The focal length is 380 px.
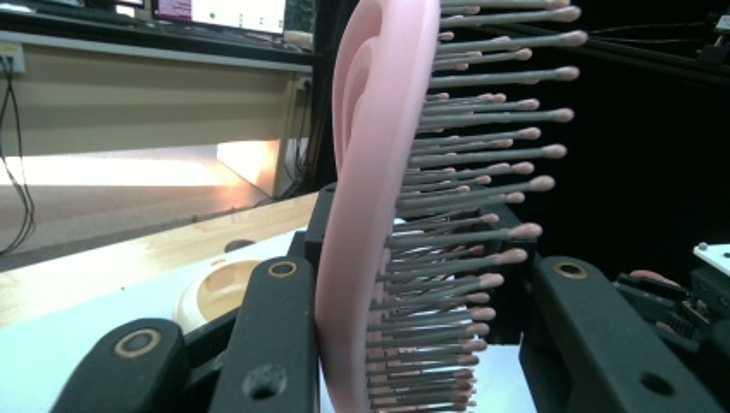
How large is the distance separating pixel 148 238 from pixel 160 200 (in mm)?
1408

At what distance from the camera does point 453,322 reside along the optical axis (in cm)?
8.1

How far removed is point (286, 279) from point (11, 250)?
1.655 meters

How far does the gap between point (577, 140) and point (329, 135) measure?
2.920 ft

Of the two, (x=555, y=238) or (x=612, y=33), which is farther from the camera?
(x=555, y=238)

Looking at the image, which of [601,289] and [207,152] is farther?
[207,152]

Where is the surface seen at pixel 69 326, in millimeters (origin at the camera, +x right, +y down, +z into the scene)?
(-244, 99, 306)

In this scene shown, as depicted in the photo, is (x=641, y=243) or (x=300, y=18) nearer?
(x=641, y=243)

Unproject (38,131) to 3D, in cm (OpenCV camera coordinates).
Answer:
(-102.9, -23.7, 116.8)

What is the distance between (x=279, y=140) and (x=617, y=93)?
140.2 centimetres

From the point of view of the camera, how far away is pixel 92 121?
1.261 metres

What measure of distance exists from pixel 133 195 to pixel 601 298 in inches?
76.99

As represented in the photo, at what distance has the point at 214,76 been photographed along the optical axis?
1503 millimetres

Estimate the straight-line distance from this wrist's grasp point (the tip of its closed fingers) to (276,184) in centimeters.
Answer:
188.2

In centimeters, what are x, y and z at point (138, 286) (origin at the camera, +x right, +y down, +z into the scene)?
(-22.0, 7.8, 36.1)

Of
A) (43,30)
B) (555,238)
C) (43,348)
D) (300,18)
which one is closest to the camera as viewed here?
(43,348)

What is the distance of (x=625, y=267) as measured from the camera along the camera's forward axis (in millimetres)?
1017

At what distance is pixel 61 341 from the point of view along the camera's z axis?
0.961 ft

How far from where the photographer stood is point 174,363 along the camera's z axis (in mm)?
56

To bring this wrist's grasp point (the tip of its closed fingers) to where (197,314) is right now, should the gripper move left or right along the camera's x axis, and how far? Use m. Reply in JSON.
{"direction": "left", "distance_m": 0.112}

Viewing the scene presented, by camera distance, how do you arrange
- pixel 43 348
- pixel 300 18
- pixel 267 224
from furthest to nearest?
1. pixel 300 18
2. pixel 267 224
3. pixel 43 348

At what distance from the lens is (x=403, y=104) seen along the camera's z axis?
5.7 centimetres

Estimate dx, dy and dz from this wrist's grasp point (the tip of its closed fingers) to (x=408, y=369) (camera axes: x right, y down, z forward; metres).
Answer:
(0.000, 0.034, -0.029)

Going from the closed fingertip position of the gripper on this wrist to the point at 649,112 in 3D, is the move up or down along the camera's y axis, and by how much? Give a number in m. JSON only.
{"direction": "up", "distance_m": 0.237}

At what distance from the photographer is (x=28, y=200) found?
130.6 cm

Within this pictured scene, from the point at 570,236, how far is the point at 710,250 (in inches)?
33.33

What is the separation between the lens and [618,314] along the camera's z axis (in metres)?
0.061
